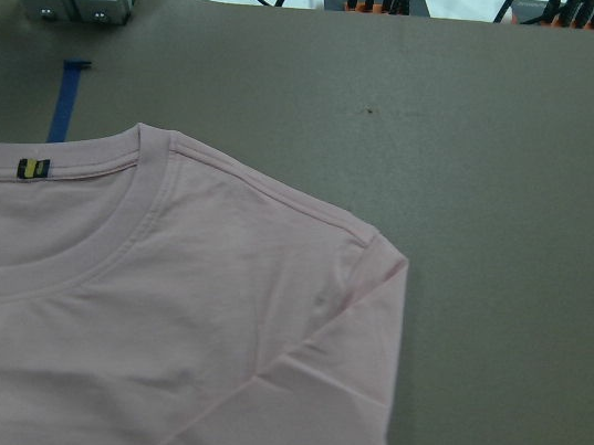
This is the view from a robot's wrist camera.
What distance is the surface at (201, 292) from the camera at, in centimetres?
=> Maybe 27.1 cm.
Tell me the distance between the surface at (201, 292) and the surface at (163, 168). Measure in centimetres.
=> Straight line: 7.7 cm.
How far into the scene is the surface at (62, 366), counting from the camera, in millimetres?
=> Maybe 252 mm.
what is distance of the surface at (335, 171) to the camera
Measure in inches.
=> 11.9 in, roughly.
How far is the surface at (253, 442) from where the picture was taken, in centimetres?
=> The camera is 24.9 cm from the surface at (253, 442).
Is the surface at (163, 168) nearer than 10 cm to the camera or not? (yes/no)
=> no
